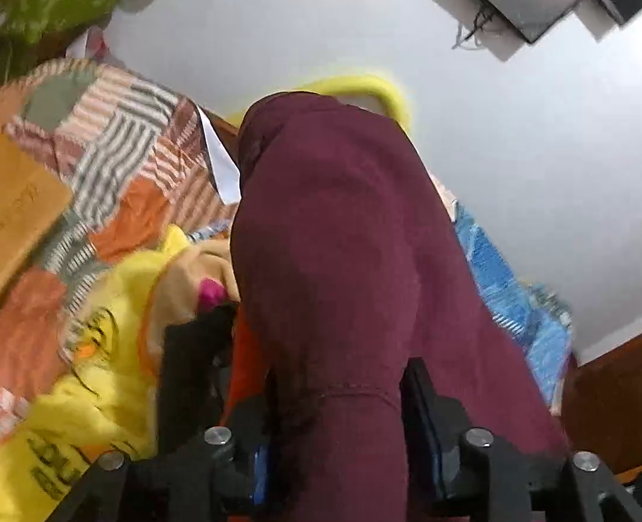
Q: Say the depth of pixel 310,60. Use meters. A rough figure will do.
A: Looks like 1.05 meters.
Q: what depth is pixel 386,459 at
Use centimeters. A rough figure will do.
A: About 8 centimeters.
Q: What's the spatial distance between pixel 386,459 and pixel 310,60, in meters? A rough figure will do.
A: It's about 1.20 meters.
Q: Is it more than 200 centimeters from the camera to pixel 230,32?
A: No
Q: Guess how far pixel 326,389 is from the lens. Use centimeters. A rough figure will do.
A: Roughly 9 centimeters from the viewpoint.
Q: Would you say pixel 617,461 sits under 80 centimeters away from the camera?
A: No
